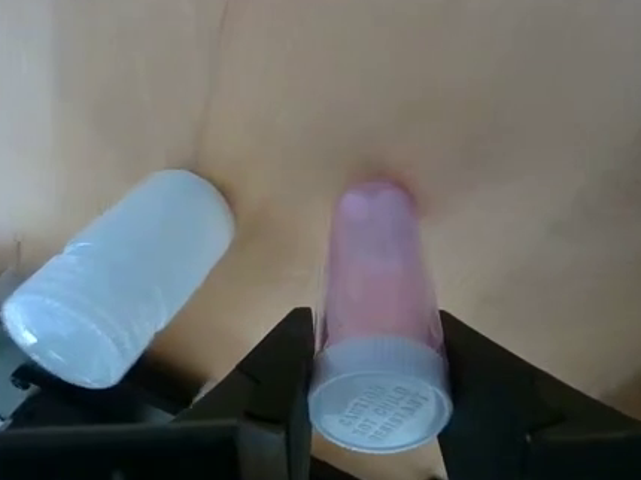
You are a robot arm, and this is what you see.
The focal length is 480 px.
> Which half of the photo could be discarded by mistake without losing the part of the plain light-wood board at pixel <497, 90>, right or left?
Left
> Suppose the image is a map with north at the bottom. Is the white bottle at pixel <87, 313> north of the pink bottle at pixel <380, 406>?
No
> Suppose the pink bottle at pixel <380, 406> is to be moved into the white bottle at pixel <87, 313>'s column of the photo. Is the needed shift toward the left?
Yes
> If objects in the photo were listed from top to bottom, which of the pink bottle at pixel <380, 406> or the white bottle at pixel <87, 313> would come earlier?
The white bottle
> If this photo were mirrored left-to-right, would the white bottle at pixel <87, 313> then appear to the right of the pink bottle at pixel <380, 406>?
Yes
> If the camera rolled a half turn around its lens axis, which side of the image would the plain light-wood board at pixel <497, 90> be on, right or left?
Left
